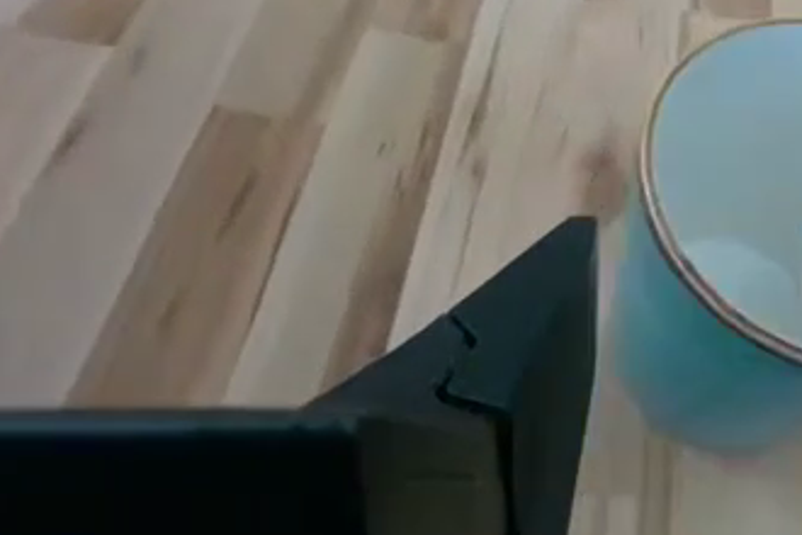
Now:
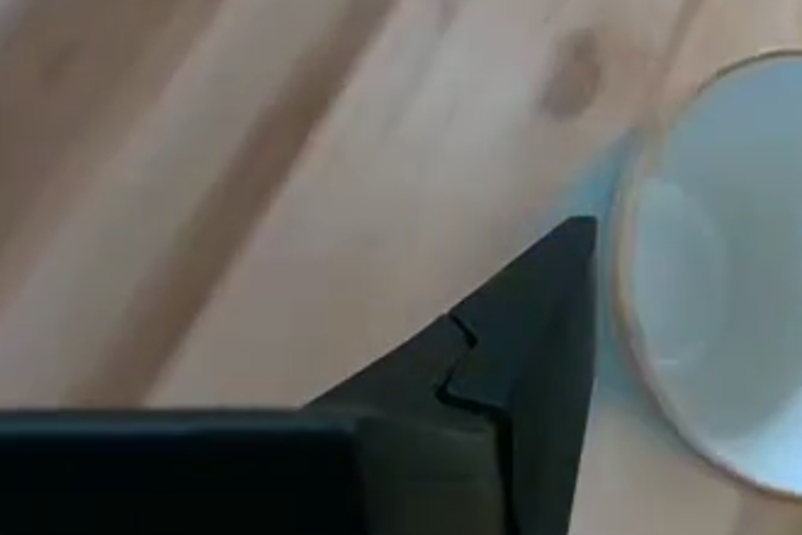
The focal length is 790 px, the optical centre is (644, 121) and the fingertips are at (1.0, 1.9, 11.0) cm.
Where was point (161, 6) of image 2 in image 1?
[239, 244]
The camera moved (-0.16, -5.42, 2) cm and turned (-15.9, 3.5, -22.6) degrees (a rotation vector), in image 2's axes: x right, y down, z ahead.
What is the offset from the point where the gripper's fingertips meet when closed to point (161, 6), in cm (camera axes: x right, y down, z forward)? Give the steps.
Same point in image 1: (239, 244)
Lens distortion: small
With the camera's turn undone = (239, 244) rotated by (15.9, -3.5, 22.6) degrees = (193, -156)
Parallax in y = -156 - 6 = -162 px
Pixels from centre = -156 - 121 = -277 px
Depth = (focal length · move down - pixels from centre · move ahead) / parallax = (790 · (-5.42) - (-277) · 2) / (-162) = (-4281.8 - (-554)) / (-162) = -3727.8 / (-162) = 23.0 cm
Right of the camera = (x - centre x) · depth / focal length = (161 - 644) · 23.0 / 790 = -14.1 cm
Down from the camera = (y - centre y) · depth / focal length = (6 - 121) · 23.0 / 790 = -3.3 cm
Offset = (right, down, depth) - fingertips = (-14.1, -3.3, 23.0) - (1.0, 1.9, 11.0) = (-15.1, -5.2, 12.0) cm
Is that point where the fingertips would close? no
